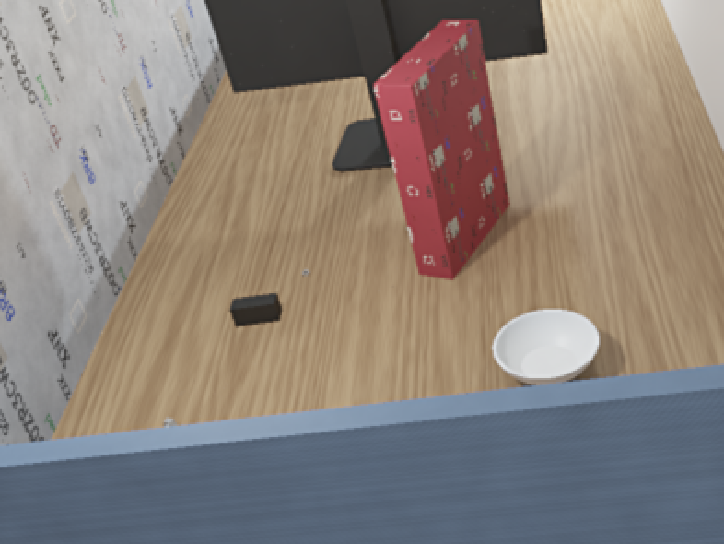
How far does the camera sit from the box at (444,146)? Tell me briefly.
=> Depth: 4.4 ft.
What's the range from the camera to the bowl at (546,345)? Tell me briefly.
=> Depth: 4.1 ft.
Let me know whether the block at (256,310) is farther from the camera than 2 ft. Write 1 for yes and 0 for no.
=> 1
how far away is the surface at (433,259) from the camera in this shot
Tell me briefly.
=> Looks like 4.6 ft.
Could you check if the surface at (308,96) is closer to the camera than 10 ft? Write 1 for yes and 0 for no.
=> 1
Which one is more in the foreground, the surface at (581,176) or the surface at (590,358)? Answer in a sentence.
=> That's the surface at (590,358).
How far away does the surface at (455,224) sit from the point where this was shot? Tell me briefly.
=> Approximately 4.5 ft.
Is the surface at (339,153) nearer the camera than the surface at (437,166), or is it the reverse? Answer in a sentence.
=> The surface at (437,166) is the nearer one.
